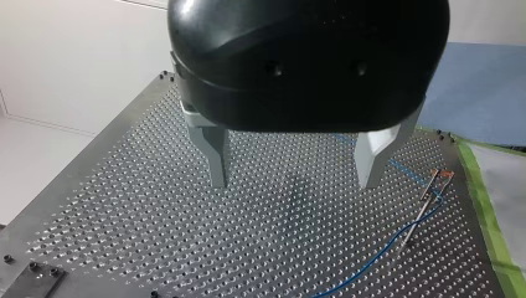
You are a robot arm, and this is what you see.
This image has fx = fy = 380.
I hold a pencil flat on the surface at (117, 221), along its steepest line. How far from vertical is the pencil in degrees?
90

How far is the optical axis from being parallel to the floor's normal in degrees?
56

